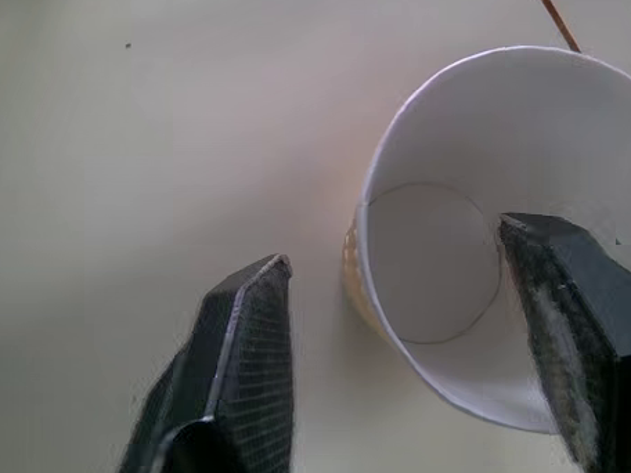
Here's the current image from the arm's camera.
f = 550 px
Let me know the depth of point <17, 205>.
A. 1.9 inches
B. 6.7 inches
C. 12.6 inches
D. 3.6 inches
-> B. 6.7 inches
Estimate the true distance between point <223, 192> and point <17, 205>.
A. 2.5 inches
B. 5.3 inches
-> A. 2.5 inches
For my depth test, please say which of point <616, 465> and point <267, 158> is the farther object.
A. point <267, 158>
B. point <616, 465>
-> A. point <267, 158>
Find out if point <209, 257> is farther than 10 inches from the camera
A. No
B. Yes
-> A. No
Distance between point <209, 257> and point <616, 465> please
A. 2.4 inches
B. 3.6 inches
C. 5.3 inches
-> C. 5.3 inches
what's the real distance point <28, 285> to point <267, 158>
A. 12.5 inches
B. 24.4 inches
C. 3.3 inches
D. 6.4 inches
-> C. 3.3 inches
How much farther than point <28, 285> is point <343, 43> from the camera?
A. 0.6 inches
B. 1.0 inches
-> B. 1.0 inches
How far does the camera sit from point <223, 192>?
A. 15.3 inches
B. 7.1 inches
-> B. 7.1 inches
